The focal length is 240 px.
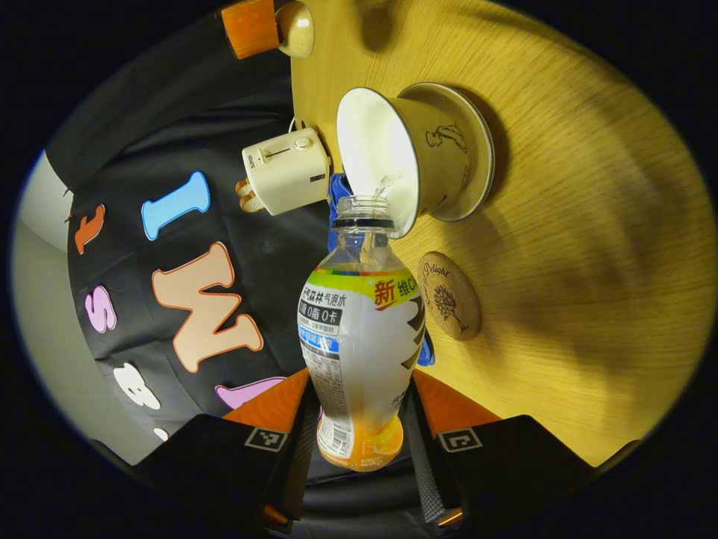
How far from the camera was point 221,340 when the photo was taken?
572mm

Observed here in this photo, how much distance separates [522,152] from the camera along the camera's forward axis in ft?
0.26

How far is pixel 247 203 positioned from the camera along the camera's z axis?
1.461 feet

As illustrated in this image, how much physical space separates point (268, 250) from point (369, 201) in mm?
614

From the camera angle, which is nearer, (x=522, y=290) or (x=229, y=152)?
(x=522, y=290)

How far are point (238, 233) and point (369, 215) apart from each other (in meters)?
0.65

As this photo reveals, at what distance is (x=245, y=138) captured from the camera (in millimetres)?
582

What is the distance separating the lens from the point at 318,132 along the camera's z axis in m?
0.40

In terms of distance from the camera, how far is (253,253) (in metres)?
0.64

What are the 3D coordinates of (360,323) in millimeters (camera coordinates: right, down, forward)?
(0, 22, 83)

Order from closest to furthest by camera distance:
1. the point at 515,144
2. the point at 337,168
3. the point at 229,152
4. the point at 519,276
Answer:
1. the point at 515,144
2. the point at 519,276
3. the point at 337,168
4. the point at 229,152

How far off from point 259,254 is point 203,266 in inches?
7.19

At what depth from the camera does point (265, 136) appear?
0.59 m

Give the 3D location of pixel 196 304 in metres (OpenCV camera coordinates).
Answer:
(-0.474, 0.111, 0.575)

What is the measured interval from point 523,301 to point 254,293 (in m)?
0.65

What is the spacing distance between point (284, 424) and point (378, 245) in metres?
0.09

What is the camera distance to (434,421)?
0.07 m

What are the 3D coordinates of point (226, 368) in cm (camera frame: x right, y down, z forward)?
(-38.8, 32.4, 56.7)

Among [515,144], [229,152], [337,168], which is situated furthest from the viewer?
[229,152]

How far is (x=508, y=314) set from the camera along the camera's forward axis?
0.14 m

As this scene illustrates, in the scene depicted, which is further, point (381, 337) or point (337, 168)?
point (337, 168)

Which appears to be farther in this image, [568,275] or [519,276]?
[519,276]

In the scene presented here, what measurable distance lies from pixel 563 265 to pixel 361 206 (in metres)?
0.10
